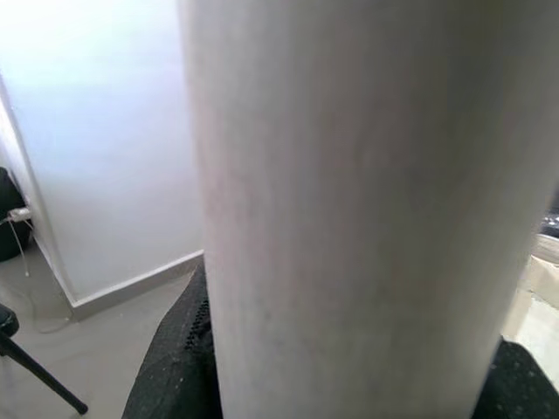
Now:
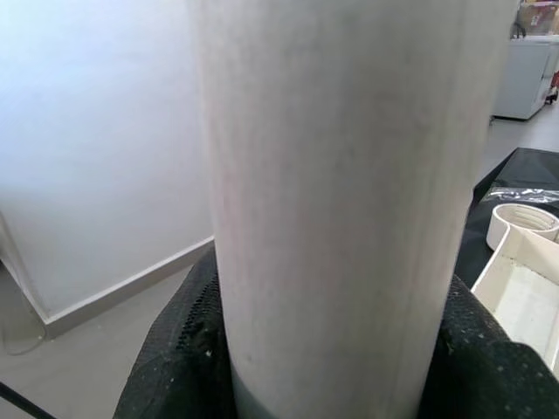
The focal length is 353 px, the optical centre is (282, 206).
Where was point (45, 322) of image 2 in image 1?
[73, 305]
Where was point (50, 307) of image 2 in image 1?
[78, 291]
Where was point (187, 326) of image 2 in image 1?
on the gripper
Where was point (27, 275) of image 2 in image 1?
[60, 259]
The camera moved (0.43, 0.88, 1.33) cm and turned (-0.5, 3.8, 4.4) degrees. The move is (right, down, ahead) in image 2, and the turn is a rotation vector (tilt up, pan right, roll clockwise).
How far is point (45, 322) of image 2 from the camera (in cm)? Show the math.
In image 1: (73, 305)
Lens distortion: small
With the camera's turn undone = (73, 305) rotated by (0.5, -3.8, -4.4) degrees = (49, 323)
Parallax in x = 49 - 45 = 4 px, too small to triangulate
Depth by eye: about 108.8 cm
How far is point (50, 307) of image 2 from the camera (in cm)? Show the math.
In image 1: (78, 291)
Lens distortion: small
With the camera's turn undone = (78, 291) rotated by (0.5, -3.8, -4.4) degrees = (53, 308)
Parallax in x = 53 - 50 = 3 px, too small to triangulate
Depth by eye: about 109.3 cm
